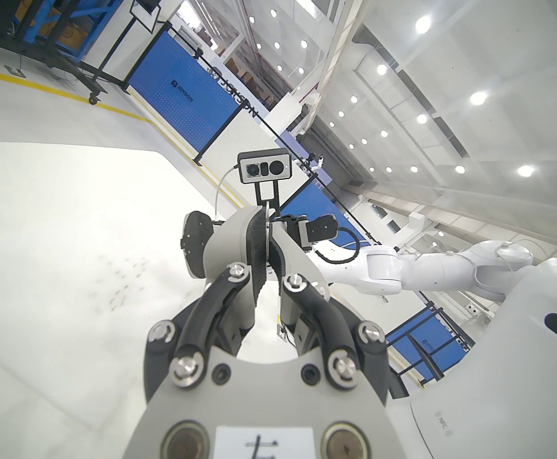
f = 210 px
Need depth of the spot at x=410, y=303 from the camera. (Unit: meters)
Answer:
3.658 m.
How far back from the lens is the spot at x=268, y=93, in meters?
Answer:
Maybe 6.090 m.
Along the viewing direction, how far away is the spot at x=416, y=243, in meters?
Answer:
Depth: 5.837 m.
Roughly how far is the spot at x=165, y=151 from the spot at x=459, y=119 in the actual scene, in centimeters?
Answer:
Just about 465.0 cm.
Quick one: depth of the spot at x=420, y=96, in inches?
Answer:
Depth: 149.8 in.
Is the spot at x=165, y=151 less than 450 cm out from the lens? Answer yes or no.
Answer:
yes
